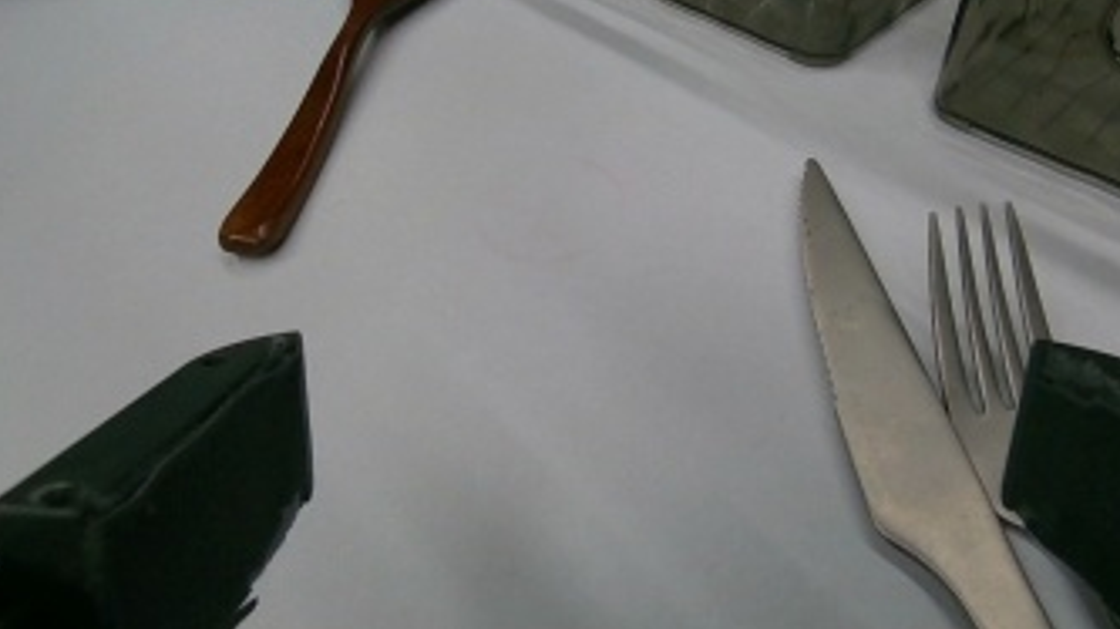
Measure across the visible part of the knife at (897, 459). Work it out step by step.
True size ~ 2.0 cm
Opposite edges: (859, 479), (949, 433)
Size in the image = sqrt((949 - 859)**2 + (479 - 433)**2) = 101 px
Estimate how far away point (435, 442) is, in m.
0.153
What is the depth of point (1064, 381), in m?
0.079
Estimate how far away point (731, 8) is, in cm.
22.6
